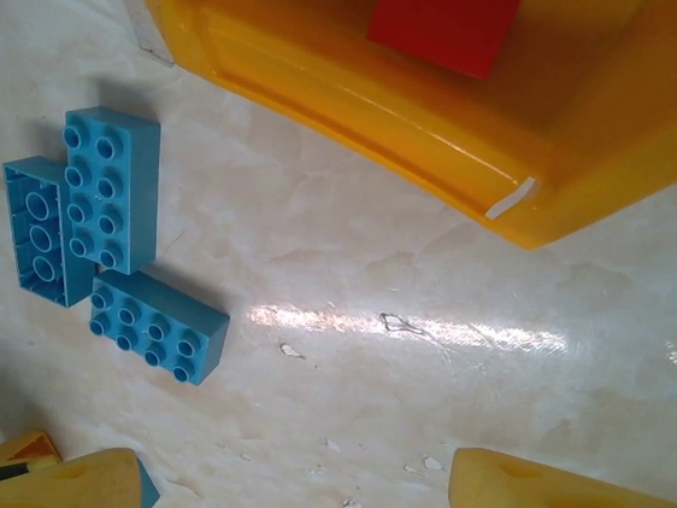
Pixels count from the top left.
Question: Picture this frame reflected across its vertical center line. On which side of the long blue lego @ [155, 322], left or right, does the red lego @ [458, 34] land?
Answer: left

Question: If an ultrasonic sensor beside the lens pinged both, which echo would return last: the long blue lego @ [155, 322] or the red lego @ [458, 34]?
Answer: the long blue lego

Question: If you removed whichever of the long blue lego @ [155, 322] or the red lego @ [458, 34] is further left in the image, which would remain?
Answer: the red lego

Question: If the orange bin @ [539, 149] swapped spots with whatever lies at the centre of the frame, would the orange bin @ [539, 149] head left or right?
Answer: left

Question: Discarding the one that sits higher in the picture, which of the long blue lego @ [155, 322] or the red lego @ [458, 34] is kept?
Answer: the long blue lego

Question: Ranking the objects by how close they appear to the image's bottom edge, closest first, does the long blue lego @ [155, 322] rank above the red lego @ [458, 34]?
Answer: yes

